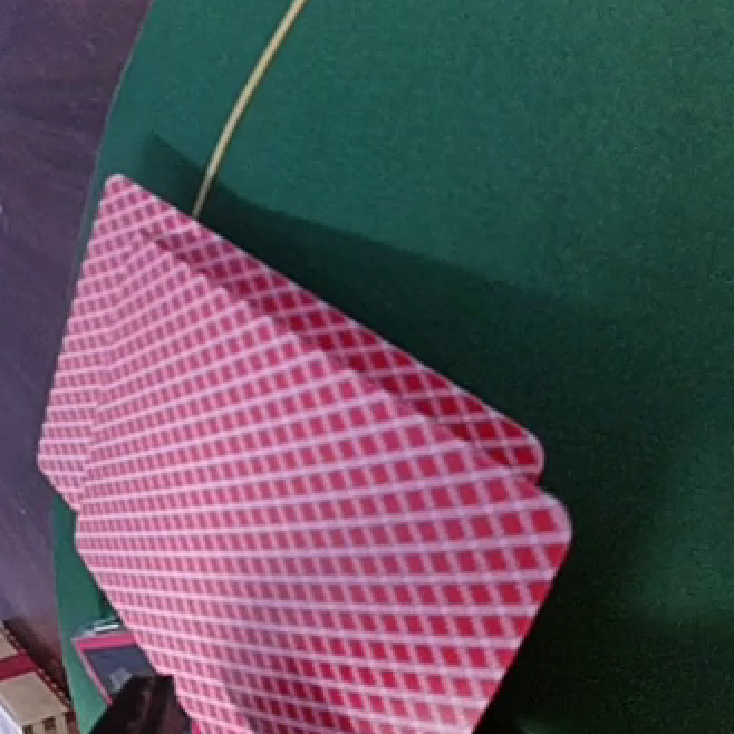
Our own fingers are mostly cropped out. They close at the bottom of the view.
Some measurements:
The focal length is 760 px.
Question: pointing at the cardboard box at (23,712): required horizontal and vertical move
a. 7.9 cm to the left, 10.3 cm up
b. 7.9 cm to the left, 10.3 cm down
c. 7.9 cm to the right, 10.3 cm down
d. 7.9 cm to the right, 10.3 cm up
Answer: b

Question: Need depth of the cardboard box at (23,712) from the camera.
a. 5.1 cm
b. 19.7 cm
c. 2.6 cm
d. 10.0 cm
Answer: b

